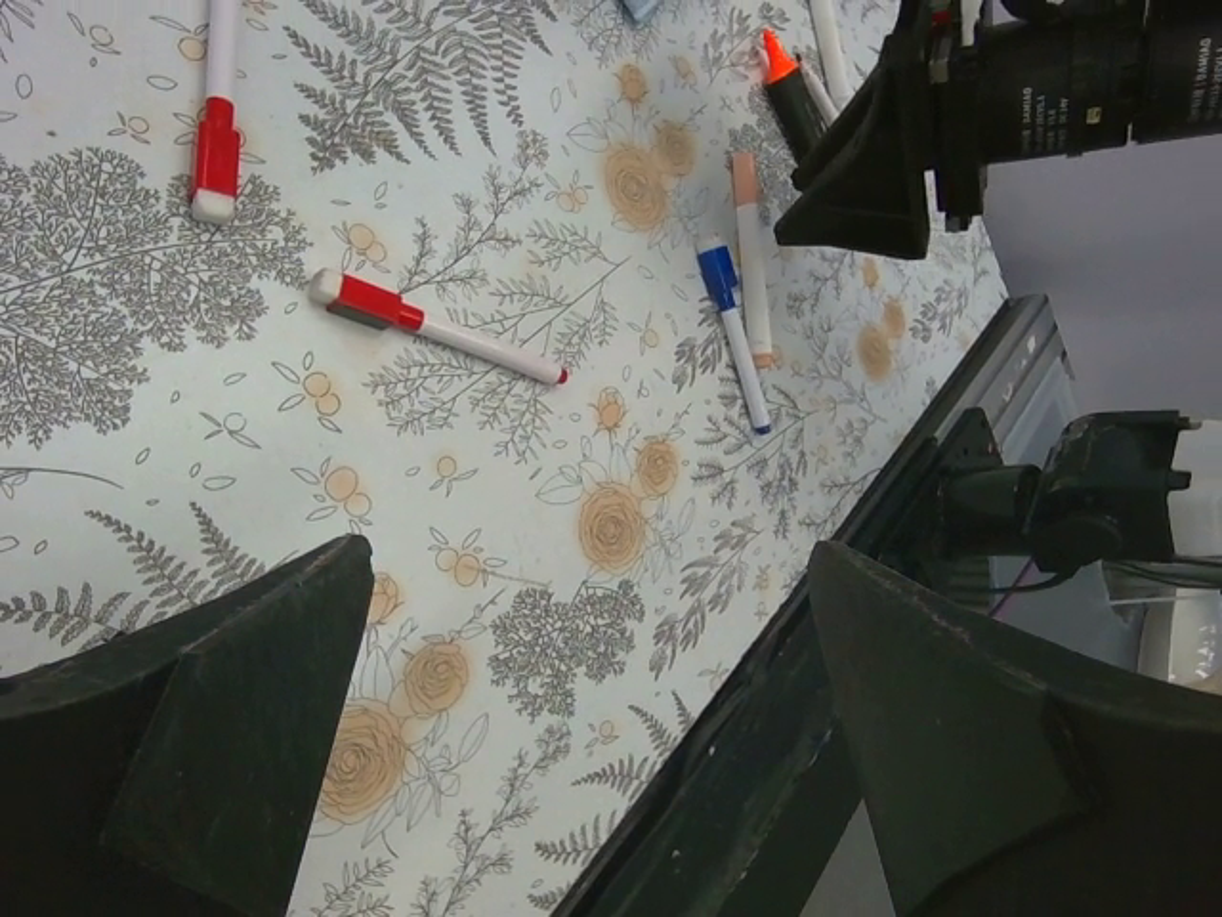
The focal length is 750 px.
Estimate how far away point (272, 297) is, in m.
0.261
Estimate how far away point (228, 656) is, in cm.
9.3
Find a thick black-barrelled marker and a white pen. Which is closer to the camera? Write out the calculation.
Thick black-barrelled marker: at (791, 100), depth ~ 44.9 cm
White pen: at (715, 262), depth ~ 39.4 cm
Compare the depths: 39.4 < 44.9
Closer: white pen
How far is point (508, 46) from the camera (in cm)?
33.5
